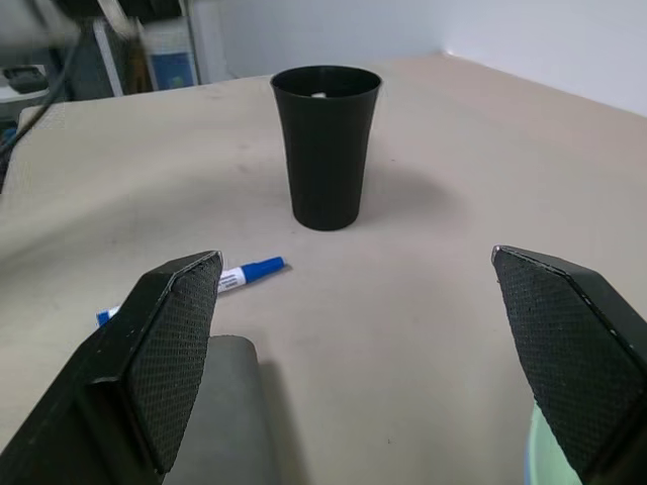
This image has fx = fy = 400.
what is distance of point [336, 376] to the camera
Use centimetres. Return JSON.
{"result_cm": 22.0}
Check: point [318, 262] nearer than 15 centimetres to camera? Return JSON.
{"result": false}
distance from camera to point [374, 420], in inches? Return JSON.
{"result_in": 7.9}
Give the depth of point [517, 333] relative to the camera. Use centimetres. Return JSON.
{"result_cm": 9.1}
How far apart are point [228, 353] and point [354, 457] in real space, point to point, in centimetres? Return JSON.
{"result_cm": 8.2}
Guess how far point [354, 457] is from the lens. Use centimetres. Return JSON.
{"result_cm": 18.5}
